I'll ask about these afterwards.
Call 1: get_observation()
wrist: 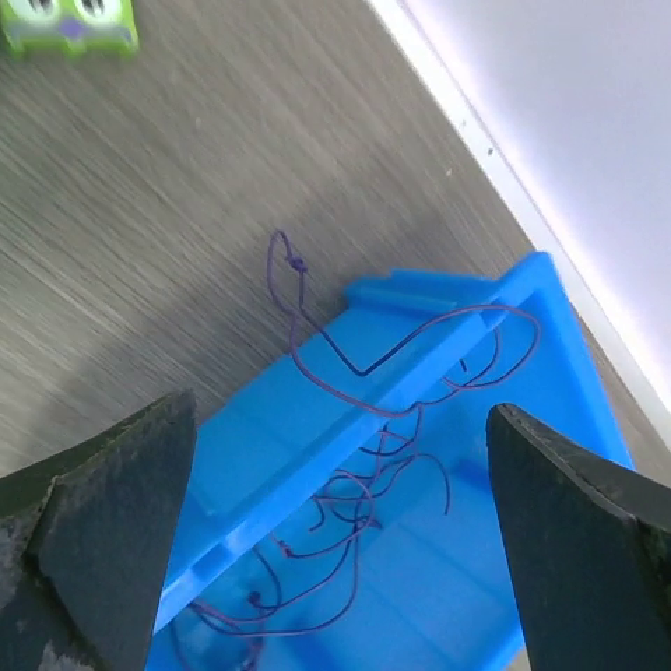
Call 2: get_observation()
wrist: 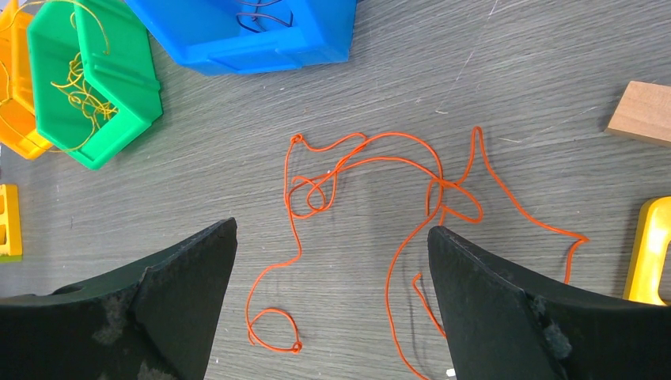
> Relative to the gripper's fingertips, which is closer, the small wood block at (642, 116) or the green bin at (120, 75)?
The small wood block
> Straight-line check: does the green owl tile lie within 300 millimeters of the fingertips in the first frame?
Yes
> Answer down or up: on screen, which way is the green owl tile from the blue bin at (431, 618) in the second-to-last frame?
Up
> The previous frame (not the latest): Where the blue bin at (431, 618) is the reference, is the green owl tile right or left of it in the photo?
Left
